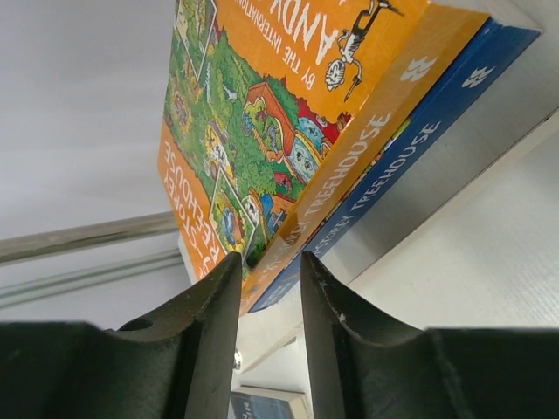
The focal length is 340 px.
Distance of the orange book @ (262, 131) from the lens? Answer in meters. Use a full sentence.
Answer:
Seen from the camera, the orange book @ (262, 131) lies at a depth of 0.121 meters.
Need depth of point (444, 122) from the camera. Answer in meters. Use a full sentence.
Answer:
Relative to the camera, point (444, 122) sits at a depth of 0.113 meters.
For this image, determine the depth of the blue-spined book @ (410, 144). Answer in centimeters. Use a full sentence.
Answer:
The blue-spined book @ (410, 144) appears at a camera distance of 11.4 centimeters.
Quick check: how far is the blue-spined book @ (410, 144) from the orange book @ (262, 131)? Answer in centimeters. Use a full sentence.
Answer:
The distance of the blue-spined book @ (410, 144) from the orange book @ (262, 131) is about 5.1 centimeters.
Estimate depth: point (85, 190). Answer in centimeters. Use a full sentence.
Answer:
Point (85, 190) is at a depth of 51.2 centimeters.
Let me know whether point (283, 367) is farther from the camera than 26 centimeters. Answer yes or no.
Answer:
yes
